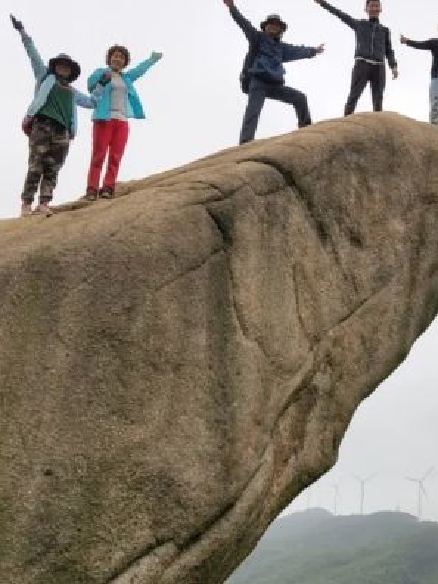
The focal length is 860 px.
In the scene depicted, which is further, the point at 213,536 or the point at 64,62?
the point at 64,62

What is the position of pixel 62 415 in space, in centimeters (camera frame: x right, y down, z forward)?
(-150, 120, 849)

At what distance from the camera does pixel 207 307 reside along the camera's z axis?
31.3ft

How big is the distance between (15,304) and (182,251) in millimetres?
1874

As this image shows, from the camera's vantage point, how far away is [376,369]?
39.6 feet

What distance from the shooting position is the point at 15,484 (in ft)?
26.8

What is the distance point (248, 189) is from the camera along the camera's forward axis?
1036 cm

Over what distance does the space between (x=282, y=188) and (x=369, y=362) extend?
9.44ft

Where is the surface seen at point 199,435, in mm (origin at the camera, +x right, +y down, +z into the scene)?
(-197, 1530, 9150)

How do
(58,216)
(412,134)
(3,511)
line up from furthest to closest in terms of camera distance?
(412,134) → (58,216) → (3,511)

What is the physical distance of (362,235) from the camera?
38.6 feet

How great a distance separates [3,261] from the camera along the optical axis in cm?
889

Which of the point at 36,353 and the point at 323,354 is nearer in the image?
the point at 36,353

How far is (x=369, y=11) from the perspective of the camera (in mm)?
14569

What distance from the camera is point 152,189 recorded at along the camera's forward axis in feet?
35.1

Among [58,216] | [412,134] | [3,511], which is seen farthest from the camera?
[412,134]

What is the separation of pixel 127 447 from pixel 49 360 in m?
1.15

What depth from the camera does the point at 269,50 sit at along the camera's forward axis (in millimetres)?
13581

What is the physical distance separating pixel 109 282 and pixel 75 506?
227 cm

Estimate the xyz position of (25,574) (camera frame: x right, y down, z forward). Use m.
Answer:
(-1.77, 2.60, 8.04)

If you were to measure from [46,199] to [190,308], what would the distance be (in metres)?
3.15

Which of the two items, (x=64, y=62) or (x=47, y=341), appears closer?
(x=47, y=341)

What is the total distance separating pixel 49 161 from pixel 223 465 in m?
4.79
